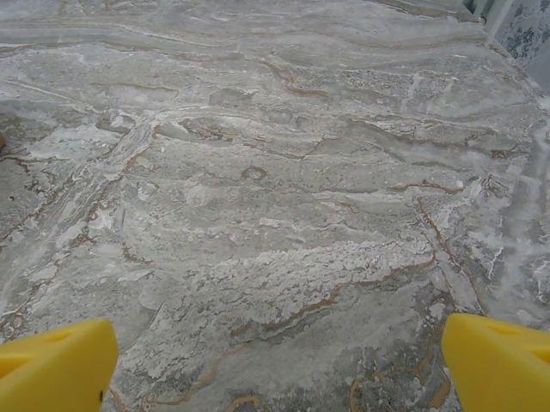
Input: How far is the spot at (256, 354) from me, looking through this camera? A rough figure will do. Use a full sentence.
Output: The spot at (256, 354) has a depth from the camera of 0.14 metres.
Input: Measure the straight-line distance from the spot at (276, 21) to the spot at (52, 35). A rough figure will do. Use a full sentence.
Output: The distance from the spot at (276, 21) to the spot at (52, 35) is 0.20 metres.
Input: The spot at (339, 120) closer than the spot at (52, 35)? True or false?
Output: true
Input: Estimate depth: the spot at (276, 21). A rough figure will do. Use a full sentence.
Output: Along the camera's viewing axis, the spot at (276, 21) is 0.32 metres out.
Input: What distance is there between the spot at (510, 91) and the spot at (280, 173)? A rough figure will do. Use a full sentence.
Output: The segment joining the spot at (510, 91) and the spot at (280, 173) has a length of 0.20 metres.
Input: From where this photo was taken, how far away is the spot at (280, 173)? A rough figure will do. Use a full sentence.
Output: The camera's distance to the spot at (280, 173) comes out to 0.20 metres.
